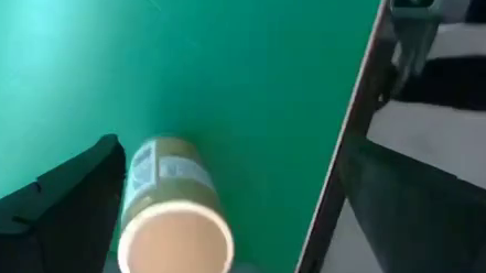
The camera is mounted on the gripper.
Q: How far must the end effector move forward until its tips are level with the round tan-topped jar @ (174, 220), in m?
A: 0.045 m
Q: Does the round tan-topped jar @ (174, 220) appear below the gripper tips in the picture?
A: Yes
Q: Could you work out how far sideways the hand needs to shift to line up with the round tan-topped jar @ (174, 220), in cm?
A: Left: 2.2 cm
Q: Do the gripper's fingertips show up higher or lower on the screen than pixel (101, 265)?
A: Higher
